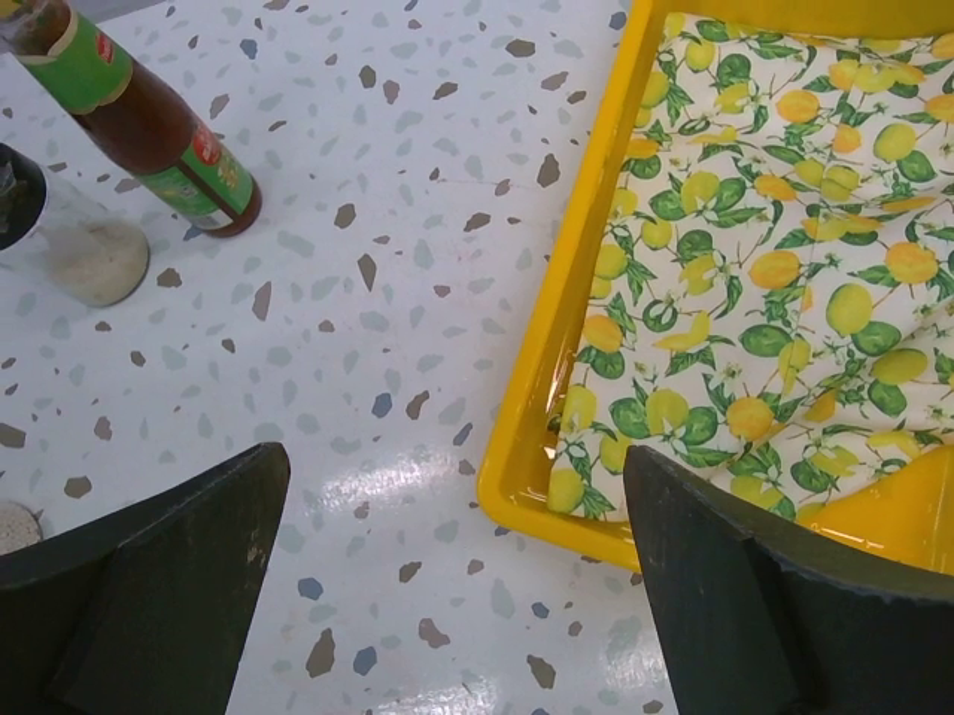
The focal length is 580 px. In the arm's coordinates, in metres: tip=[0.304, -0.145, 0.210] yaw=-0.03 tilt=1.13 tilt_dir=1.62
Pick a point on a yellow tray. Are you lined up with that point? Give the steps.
Yellow tray: at (515, 472)
Spot straight below the gripper: (507, 493)
Error right in the image ≈ 0.003 m
Error up in the image ≈ 0.011 m
Image right, in the arm's axes = (cos(yaw), sin(yaw)) = (cos(-0.03), sin(-0.03)) = (1.000, -0.030)
Image up, in the arm's axes = (-sin(yaw), cos(yaw)) = (0.030, 1.000)
Move = error right × image right + error up × image up = 0.003 × (1.000, -0.030) + 0.011 × (0.030, 1.000) = (0.003, 0.011) m
Goal = tip + move = (0.304, -0.145) + (0.003, 0.011) = (0.307, -0.134) m
Length of the move = √(0.003² + 0.011²) = 0.011 m
Lined up (within 0.02 m)? 0.011 < 0.02, so yes
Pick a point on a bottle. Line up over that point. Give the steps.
Bottle: at (137, 119)
Spot straight below the gripper: (507, 493)
Error right in the image ≈ -0.184 m
Error up in the image ≈ 0.185 m
Image right, in the arm's axes = (cos(yaw), sin(yaw)) = (cos(-0.03), sin(-0.03)) = (1.000, -0.030)
Image up, in the arm's axes = (-sin(yaw), cos(yaw)) = (0.030, 1.000)
Move = error right × image right + error up × image up = -0.184 × (1.000, -0.030) + 0.185 × (0.030, 1.000) = (-0.178, 0.191) m
Goal = tip + move = (0.304, -0.145) + (-0.178, 0.191) = (0.126, 0.046) m
Length of the move = √((-0.178)² + 0.191²) = 0.261 m
Lined up already (within 0.02 m)? 0.261 ≥ 0.02, so no
